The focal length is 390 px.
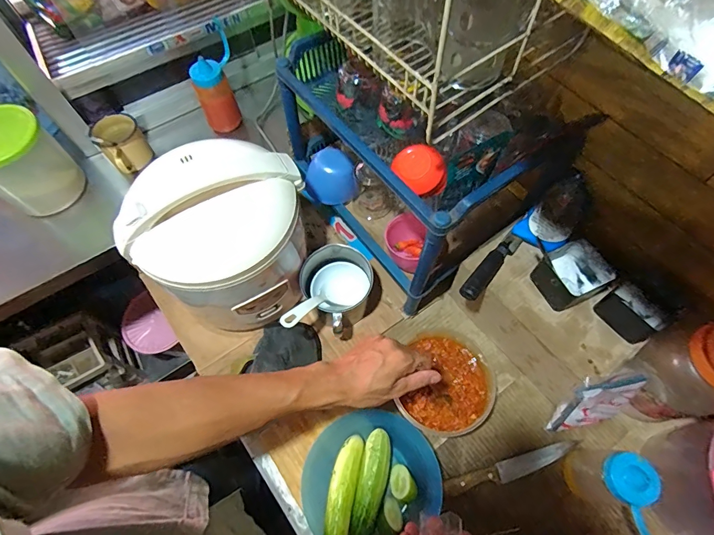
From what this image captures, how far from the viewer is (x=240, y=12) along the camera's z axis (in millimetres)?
783

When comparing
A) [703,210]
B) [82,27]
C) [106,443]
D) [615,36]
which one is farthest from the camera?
[82,27]

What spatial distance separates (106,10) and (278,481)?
997 mm

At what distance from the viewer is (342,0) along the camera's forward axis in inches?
18.94

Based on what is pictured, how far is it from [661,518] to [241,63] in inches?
43.73

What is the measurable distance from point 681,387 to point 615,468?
153mm

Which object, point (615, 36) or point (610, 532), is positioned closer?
point (615, 36)

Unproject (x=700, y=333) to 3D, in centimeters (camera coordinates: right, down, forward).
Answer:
(43.6, 8.4, 48.9)

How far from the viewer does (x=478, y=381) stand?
0.607 meters

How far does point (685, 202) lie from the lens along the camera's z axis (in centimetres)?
48.1

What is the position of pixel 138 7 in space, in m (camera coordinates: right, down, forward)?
(-0.463, -0.551, 0.816)

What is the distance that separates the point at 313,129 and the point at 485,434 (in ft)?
2.095

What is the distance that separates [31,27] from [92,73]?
0.355 metres

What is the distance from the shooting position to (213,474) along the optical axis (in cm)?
67.4

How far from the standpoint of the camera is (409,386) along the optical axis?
0.461 metres

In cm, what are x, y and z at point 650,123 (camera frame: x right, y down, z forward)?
(34.9, -17.2, 45.9)

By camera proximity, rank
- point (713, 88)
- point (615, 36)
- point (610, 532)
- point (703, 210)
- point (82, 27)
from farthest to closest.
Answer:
point (82, 27), point (610, 532), point (703, 210), point (615, 36), point (713, 88)

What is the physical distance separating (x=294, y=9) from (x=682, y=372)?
0.857m

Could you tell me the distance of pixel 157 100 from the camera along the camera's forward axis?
2.624ft

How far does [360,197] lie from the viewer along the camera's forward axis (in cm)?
73.5

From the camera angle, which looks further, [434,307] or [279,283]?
[434,307]

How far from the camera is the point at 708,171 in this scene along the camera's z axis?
1.443 ft

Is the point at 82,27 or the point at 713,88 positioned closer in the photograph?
the point at 713,88
